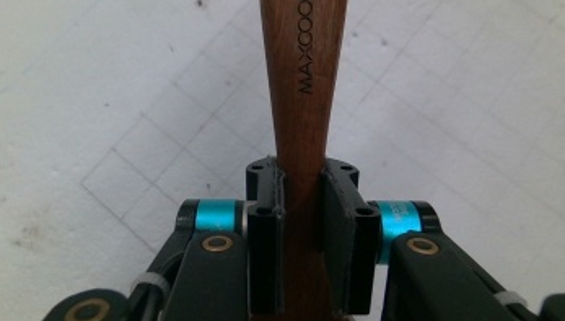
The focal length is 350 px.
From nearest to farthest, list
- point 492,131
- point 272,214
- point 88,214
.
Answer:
point 272,214, point 88,214, point 492,131

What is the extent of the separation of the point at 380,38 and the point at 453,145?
60 millimetres

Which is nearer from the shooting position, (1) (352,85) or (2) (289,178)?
(2) (289,178)

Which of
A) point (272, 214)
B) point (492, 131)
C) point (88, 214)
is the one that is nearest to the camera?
point (272, 214)

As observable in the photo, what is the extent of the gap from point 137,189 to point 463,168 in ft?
0.459

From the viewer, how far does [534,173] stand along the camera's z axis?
15.8 cm

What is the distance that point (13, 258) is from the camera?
0.443ft

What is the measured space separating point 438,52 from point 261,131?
3.59 inches

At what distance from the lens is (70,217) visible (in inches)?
5.53

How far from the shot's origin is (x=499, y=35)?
6.82 inches

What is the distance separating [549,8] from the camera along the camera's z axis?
17.8cm

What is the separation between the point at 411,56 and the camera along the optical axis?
168 millimetres

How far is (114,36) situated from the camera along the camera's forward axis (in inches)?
6.35

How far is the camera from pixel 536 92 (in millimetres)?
168

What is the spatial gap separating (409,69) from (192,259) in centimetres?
14.0

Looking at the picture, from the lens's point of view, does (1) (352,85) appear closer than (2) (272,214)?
No

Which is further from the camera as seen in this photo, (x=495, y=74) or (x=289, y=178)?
(x=495, y=74)

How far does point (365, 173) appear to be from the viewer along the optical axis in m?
0.153

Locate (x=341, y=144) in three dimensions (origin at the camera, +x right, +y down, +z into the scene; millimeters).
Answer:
(25, -7, 156)

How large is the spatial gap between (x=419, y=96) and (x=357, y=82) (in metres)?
0.029

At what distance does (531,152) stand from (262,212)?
0.141 meters

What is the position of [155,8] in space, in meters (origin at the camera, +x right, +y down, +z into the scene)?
(-0.061, -0.072, 0.166)

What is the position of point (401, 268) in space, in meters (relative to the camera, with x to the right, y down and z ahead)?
(0.022, 0.020, 0.067)
